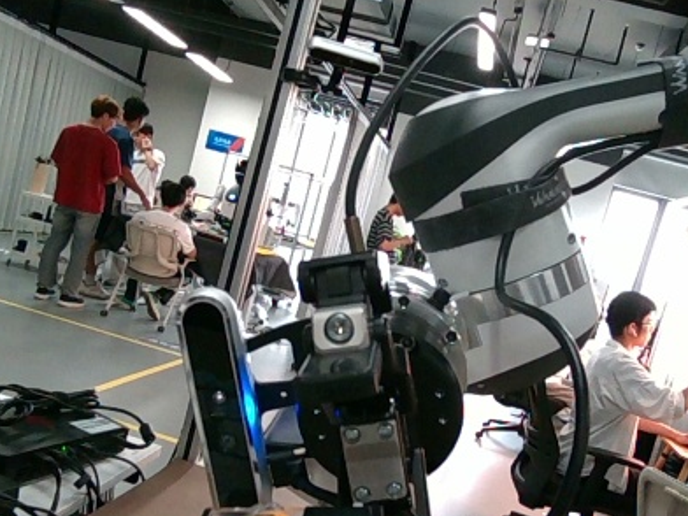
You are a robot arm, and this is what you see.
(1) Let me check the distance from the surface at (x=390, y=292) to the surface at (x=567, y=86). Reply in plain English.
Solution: ~197 mm
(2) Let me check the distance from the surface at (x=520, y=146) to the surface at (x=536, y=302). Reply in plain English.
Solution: ~88 mm
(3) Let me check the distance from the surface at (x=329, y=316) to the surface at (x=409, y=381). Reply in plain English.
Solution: ~56 mm
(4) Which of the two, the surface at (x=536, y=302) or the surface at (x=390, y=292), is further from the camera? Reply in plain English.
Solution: The surface at (x=536, y=302) lies farther out.
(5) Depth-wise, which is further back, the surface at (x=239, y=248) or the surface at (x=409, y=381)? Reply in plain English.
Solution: The surface at (x=239, y=248) is the farther one.
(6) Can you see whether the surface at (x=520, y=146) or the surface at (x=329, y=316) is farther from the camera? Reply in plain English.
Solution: It's the surface at (x=520, y=146).
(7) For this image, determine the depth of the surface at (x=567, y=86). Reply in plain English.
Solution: Somewhere near 388 mm.
